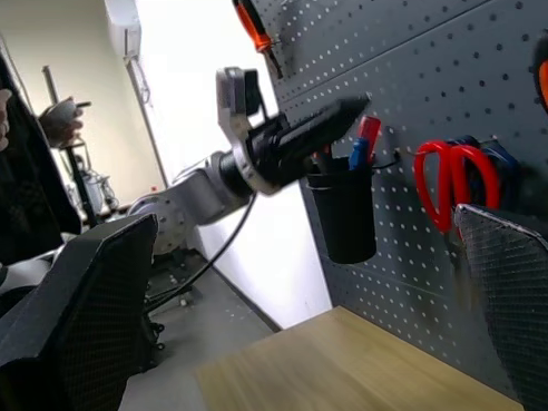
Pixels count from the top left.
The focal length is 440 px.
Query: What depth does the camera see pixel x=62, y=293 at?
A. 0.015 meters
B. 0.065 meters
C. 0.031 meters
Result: B.
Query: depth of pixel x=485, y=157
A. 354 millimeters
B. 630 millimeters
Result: A.
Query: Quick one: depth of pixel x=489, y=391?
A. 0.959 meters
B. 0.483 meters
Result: B.
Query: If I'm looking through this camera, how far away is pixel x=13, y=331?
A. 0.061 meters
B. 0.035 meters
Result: A.
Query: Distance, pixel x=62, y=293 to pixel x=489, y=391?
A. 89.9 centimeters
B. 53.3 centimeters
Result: B.
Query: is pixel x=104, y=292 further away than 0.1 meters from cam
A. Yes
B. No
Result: B.
